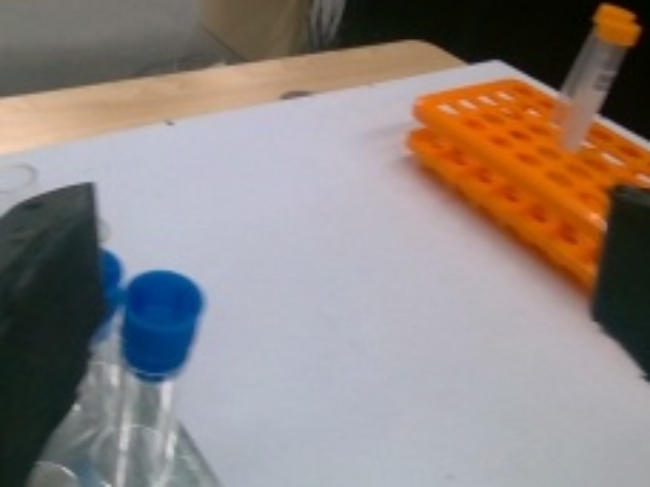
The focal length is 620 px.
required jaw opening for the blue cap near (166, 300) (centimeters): 1.3
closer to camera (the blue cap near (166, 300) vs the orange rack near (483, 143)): blue cap
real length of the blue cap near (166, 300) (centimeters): 2.2
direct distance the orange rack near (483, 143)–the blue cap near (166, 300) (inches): 12.0
